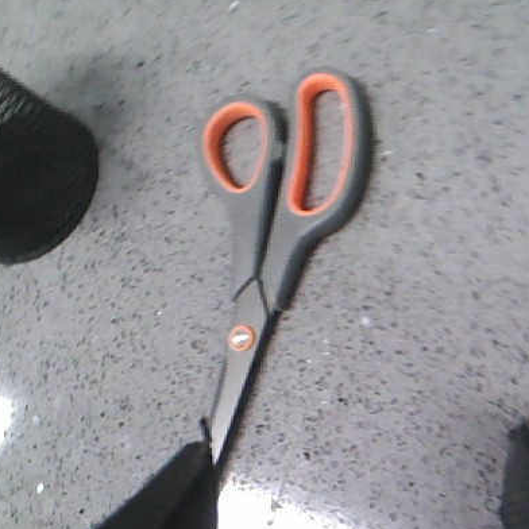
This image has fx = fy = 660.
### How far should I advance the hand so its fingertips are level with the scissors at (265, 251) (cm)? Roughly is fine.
17 cm

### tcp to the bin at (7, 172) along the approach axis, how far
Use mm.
205 mm

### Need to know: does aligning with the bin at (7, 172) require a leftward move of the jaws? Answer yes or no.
yes

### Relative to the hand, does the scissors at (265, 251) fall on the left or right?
left

